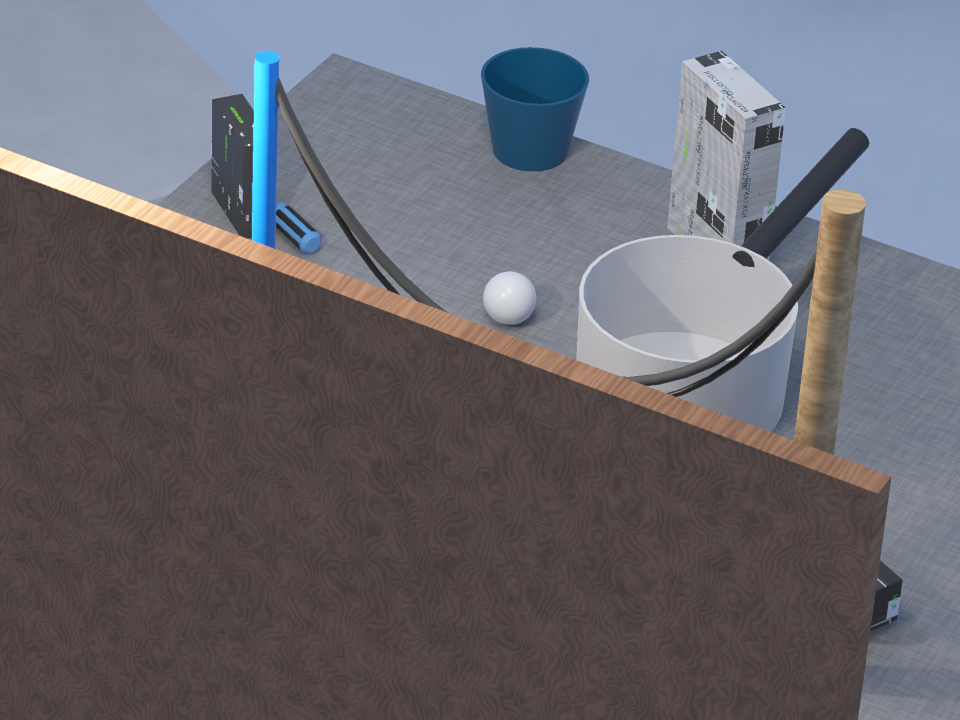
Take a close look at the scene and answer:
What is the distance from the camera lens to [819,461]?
8.080 feet

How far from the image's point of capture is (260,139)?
272.0cm

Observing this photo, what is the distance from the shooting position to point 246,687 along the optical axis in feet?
9.26

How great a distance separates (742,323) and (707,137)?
162 millimetres

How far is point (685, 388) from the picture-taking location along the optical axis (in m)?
2.77

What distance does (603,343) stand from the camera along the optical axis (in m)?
3.07

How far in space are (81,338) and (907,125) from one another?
99.17 inches

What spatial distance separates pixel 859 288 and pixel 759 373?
0.25 metres

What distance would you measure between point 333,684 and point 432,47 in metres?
2.49

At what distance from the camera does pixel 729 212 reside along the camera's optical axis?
3.25 meters

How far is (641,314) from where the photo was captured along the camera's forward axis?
3.21m

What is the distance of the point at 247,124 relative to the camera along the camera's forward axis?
3277 millimetres

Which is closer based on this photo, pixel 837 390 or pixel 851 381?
pixel 837 390

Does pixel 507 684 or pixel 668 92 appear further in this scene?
pixel 668 92

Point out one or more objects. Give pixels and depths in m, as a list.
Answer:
- box (724, 151): 3.232 m
- cup (533, 105): 3.354 m

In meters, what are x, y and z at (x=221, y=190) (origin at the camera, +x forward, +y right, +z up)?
(3.332, -0.215, 0.141)

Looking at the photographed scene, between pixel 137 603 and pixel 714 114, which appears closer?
pixel 137 603

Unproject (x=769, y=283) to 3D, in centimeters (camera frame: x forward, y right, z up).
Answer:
(315.7, 22.8, 6.0)
